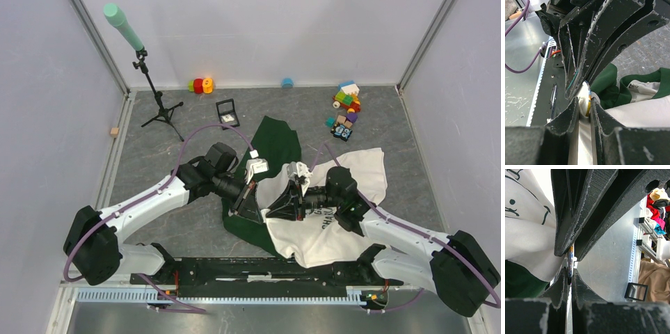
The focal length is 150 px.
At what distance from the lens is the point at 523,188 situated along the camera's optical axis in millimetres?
243

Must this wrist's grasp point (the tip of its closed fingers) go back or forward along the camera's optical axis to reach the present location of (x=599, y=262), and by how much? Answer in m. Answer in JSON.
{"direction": "forward", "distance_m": 0.328}

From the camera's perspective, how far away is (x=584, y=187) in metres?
0.088

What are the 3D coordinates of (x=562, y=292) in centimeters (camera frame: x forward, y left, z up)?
(8.3, 1.4, -2.3)

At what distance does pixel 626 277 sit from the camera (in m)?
0.635

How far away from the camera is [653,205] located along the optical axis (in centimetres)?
117.6

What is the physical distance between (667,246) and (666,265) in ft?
0.717

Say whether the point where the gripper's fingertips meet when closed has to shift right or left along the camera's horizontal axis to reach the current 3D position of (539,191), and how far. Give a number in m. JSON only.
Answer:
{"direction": "left", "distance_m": 0.073}

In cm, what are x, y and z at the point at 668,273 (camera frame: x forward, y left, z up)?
(102.6, -52.3, -14.3)

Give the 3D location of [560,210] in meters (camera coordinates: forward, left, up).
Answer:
(0.121, 0.023, 0.033)

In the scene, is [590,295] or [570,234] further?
[570,234]

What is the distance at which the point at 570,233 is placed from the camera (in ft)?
0.349

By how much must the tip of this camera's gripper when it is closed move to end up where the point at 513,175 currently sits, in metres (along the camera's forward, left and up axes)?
(0.087, 0.106, 0.146)

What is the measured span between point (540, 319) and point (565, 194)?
0.358 feet

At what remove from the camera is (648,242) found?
78.9 centimetres

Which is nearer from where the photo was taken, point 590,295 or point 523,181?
point 590,295

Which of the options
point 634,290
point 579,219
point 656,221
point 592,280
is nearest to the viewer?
point 579,219

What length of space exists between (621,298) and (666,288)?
1.659ft

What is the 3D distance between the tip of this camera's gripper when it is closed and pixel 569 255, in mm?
35

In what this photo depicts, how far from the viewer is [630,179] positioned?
9.4 centimetres

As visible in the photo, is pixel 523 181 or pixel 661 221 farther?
pixel 661 221

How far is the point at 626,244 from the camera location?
63.5 cm

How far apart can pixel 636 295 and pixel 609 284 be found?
190 mm

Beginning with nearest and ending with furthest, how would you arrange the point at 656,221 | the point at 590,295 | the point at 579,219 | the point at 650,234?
the point at 590,295, the point at 579,219, the point at 650,234, the point at 656,221

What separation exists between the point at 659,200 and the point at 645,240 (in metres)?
0.556

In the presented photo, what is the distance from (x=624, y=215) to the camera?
0.617 metres

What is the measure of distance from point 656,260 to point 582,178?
3.062ft
